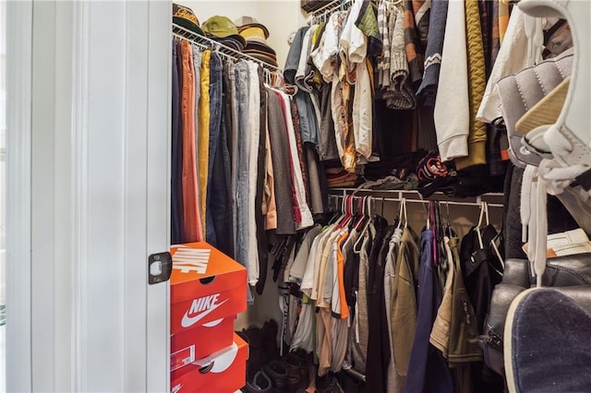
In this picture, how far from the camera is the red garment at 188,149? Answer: 4.0 ft
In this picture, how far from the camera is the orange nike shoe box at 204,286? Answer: 2.8 ft
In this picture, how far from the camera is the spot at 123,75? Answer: 2.2 ft
